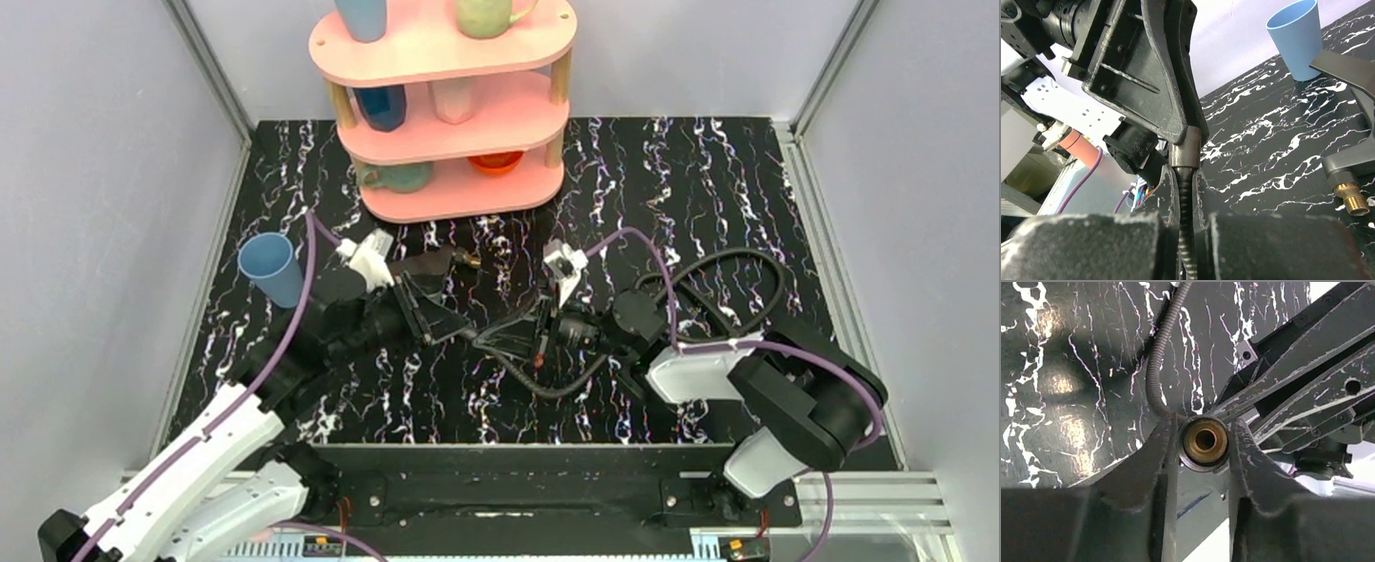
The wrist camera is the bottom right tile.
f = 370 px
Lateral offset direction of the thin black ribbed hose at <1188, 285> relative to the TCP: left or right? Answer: Left
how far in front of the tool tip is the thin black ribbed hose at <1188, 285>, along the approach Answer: Approx. 28cm
